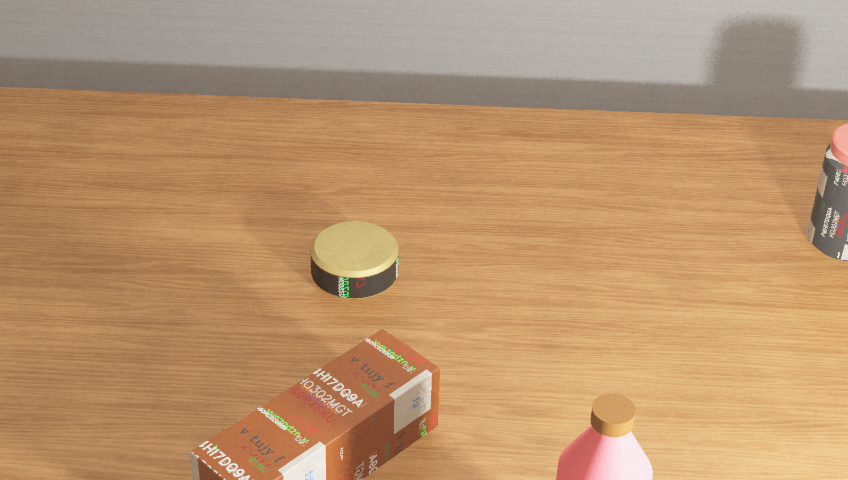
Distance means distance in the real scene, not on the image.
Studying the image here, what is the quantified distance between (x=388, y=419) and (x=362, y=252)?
0.786 feet

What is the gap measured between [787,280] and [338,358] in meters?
0.478

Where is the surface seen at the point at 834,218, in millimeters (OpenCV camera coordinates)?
(401, -21, 1454)

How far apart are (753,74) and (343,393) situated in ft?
2.636

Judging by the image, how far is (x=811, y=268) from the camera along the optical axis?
4.831 ft

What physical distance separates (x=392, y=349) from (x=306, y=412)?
10.3 cm

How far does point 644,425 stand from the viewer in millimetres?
1297

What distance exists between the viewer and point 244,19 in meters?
1.770

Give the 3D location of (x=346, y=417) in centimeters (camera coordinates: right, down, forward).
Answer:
(-6.2, 14.3, 119.9)

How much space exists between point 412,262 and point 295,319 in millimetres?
140

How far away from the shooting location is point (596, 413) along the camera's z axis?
1024mm

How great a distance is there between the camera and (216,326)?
1385mm

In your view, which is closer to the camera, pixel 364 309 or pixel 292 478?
pixel 292 478

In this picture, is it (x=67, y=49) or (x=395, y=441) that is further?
(x=67, y=49)

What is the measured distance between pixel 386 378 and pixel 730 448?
0.999 ft

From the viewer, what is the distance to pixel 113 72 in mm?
1823

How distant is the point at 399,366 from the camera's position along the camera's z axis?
124.7cm

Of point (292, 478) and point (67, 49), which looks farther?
point (67, 49)

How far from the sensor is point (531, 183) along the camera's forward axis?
61.95 inches

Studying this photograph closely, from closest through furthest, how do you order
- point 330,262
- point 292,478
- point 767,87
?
point 292,478 → point 330,262 → point 767,87

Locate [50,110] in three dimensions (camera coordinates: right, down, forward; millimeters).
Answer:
(-417, -145, 1661)

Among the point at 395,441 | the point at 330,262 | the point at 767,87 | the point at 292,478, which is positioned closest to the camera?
the point at 292,478

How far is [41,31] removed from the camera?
1790 mm
